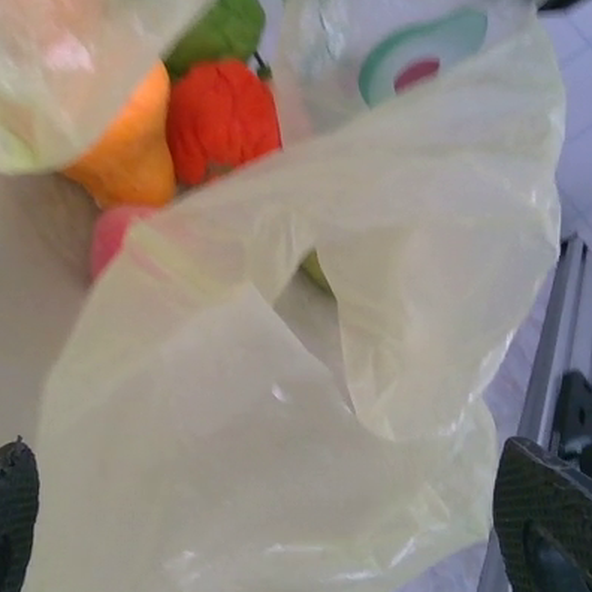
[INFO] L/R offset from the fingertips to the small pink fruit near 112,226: left: 6.1 cm
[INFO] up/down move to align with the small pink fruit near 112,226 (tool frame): down: 2.0 cm
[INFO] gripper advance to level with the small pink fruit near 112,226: 14.8 cm
